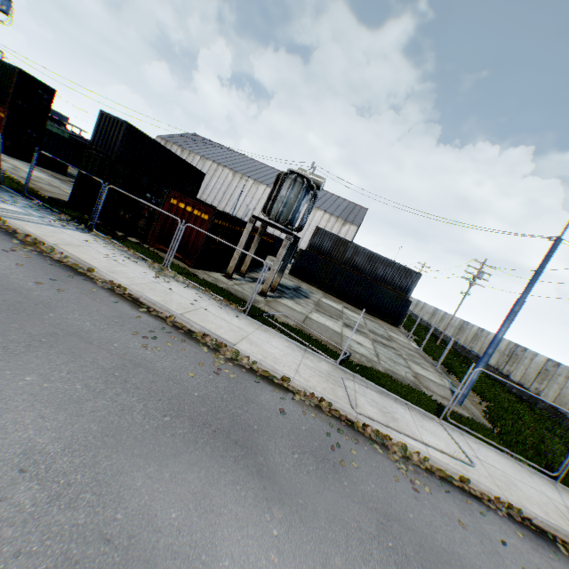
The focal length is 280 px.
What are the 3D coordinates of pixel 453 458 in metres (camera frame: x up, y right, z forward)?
(-4.51, 4.39, 7.38)

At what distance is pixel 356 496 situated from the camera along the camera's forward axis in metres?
4.89

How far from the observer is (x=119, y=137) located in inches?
835

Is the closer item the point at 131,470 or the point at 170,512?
the point at 170,512

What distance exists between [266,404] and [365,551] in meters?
2.95

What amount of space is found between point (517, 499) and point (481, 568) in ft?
11.0

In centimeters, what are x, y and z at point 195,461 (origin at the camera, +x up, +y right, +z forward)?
(-257, -129, 412)

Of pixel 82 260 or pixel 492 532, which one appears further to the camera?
pixel 82 260

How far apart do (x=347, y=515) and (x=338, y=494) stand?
33cm

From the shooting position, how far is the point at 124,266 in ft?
32.4

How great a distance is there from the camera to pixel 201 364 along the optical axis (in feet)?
21.7

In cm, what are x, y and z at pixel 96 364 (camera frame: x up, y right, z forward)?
(-142, -336, 509)

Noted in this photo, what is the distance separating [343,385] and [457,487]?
3.43m

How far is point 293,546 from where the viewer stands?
11.8 feet

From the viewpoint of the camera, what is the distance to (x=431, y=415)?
959cm

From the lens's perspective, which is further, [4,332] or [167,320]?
[167,320]

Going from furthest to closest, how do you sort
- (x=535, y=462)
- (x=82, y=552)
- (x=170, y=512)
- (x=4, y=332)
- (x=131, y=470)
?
(x=535, y=462)
(x=4, y=332)
(x=131, y=470)
(x=170, y=512)
(x=82, y=552)

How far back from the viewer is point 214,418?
16.9 feet

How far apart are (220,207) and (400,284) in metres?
41.1

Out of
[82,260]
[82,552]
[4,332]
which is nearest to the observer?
[82,552]

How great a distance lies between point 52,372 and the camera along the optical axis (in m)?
4.47

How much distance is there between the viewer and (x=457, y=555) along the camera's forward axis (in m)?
4.67

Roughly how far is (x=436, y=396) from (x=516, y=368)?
1718 centimetres
